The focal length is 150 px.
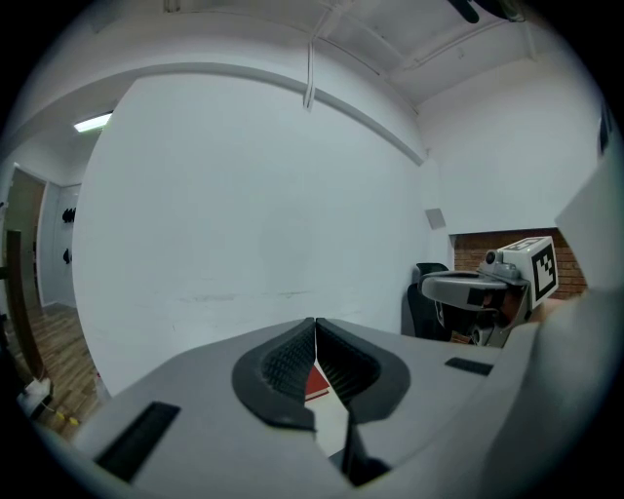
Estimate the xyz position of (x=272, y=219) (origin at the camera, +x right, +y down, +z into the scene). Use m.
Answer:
(-0.152, -0.109, 0.536)

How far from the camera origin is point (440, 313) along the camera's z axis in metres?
0.165

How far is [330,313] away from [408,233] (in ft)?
2.639

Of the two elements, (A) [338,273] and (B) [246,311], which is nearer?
(B) [246,311]

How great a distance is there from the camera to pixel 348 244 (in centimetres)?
69.8

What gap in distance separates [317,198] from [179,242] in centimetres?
55.3

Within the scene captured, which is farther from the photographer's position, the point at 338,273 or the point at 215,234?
the point at 338,273

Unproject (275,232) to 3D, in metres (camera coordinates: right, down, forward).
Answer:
(-0.141, -0.061, 0.541)

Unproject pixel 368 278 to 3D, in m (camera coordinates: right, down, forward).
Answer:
(0.299, 0.161, 0.762)

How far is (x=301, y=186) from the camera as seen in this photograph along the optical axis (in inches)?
23.23

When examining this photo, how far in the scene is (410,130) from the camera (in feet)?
3.513

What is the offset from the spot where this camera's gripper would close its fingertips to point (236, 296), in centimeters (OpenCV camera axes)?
(-27.9, 11.8, 36.5)

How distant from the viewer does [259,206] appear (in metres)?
0.514

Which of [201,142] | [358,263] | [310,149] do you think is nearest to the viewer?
[201,142]

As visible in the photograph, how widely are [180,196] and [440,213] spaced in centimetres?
172.3

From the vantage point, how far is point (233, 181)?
0.469 m

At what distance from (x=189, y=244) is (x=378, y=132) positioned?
130.8cm

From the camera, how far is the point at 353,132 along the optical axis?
0.743 m

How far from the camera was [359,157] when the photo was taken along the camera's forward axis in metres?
0.750

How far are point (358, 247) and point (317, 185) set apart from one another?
360 mm

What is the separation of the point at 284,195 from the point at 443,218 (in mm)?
1387

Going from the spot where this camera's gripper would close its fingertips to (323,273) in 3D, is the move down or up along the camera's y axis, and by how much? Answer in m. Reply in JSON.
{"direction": "down", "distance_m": 0.054}

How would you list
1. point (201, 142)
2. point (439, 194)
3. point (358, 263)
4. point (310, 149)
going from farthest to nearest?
point (439, 194) > point (358, 263) > point (310, 149) > point (201, 142)

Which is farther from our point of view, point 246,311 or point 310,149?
point 310,149

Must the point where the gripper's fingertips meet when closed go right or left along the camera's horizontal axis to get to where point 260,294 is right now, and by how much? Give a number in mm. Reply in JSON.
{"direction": "left", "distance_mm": 201}

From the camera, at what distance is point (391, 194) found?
877mm

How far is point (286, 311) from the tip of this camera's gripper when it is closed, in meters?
0.502
